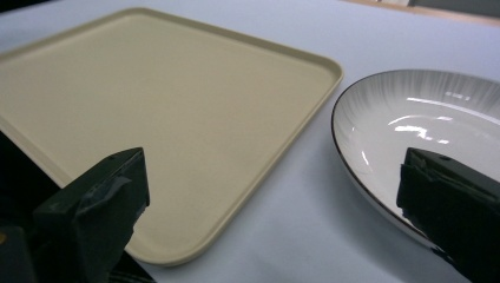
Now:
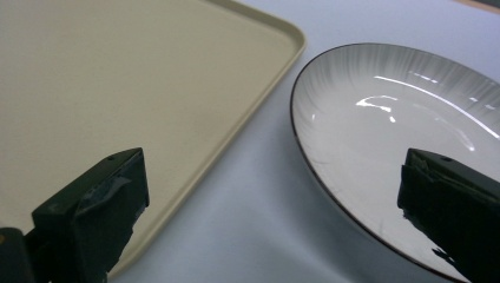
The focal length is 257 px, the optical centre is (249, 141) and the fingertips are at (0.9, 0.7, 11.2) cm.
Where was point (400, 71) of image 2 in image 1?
[436, 92]
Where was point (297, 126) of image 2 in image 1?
[339, 142]
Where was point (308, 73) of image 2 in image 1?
[346, 98]
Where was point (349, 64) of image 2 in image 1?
[384, 89]
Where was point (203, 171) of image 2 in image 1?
[259, 180]
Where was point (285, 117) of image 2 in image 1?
[328, 135]
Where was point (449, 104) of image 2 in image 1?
[491, 120]
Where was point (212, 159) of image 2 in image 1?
[266, 171]
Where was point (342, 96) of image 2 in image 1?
[380, 117]
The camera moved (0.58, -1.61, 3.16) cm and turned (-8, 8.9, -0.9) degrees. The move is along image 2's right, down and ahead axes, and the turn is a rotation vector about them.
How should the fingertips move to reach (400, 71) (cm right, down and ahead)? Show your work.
Same point in image 1: (436, 92)
Lens distortion: small
Corrected for the turn = (436, 92) rotated by (8, -8.9, 0.9) degrees = (387, 63)
Parallax in x = 387 - 400 = -13 px
Pixels from centre = 387 - 249 = 138 px
Depth = (focal length * move right - pixels from centre * move ahead) / parallax = (257 * 0.58 - 138 * 3.16) / (-13) = (149.06 - 436.08) / (-13) = -287.02 / (-13) = 22.1 cm
Right of the camera = (x - centre x) * depth / focal length = (400 - 249) * 22.1 / 257 = 13.0 cm
Down from the camera = (y - centre y) * depth / focal length = (71 - 141) * 22.1 / 257 = -6.0 cm
From the fingertips = (right, down, depth) - fingertips = (13.0, -6.0, 22.1) - (0.9, 0.7, 11.2) = (12.1, -6.7, 10.9) cm
Between the fingers? no
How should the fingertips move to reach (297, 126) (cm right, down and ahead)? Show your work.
Same point in image 1: (339, 142)
Lens distortion: small
Corrected for the turn = (339, 142) rotated by (8, -8.9, 0.9) degrees = (297, 108)
Parallax in y = 108 - 126 = -18 px
Pixels from centre = 108 - 141 = -33 px
Depth = (focal length * move down - pixels from centre * move ahead) / parallax = (257 * (-1.61) - (-33) * 3.16) / (-18) = (-413.77 - (-104.28)) / (-18) = -309.49 / (-18) = 17.2 cm
Right of the camera = (x - centre x) * depth / focal length = (297 - 249) * 17.2 / 257 = 3.2 cm
Down from the camera = (y - centre y) * depth / focal length = (126 - 141) * 17.2 / 257 = -1.0 cm
From the fingertips = (right, down, depth) - fingertips = (3.2, -1.0, 17.2) - (0.9, 0.7, 11.2) = (2.3, -1.7, 6.0) cm
Between the fingers? no
